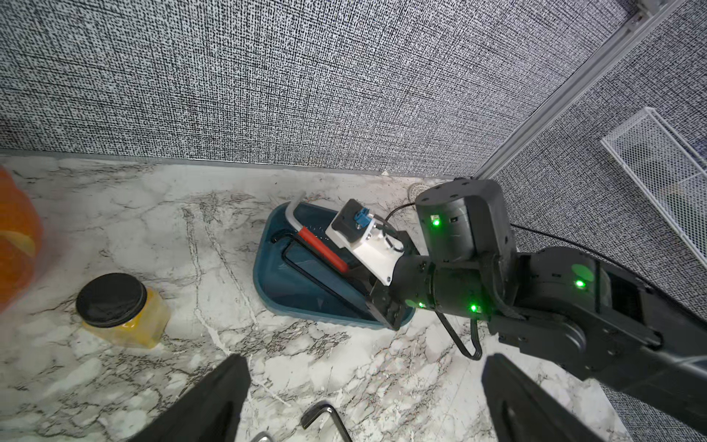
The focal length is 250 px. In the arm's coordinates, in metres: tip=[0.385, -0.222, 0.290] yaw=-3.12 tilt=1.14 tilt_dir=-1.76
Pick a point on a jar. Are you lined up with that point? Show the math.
Jar: at (123, 312)
Spot straight below the gripper: (267, 401)
Gap right in the picture ≈ -0.142 m
Gap up in the picture ≈ 0.054 m
Picture right, in the arm's axes = (cos(yaw), sin(yaw)) = (cos(-3.12), sin(-3.12)) = (-1.000, -0.022)
Picture up, in the arm's axes = (-sin(yaw), cos(yaw)) = (0.022, -1.000)
Move = gap right * picture right + gap up * picture up = -0.142 * (-1.000, -0.022) + 0.054 * (0.022, -1.000) = (0.143, -0.051) m
Goal = tip + move = (0.385, -0.222) + (0.143, -0.051) = (0.528, -0.273) m
Distance to move = sqrt(0.143^2 + (-0.051)^2) = 0.152 m
Lined up (within 0.02 m)? 0.152 >= 0.02, so no
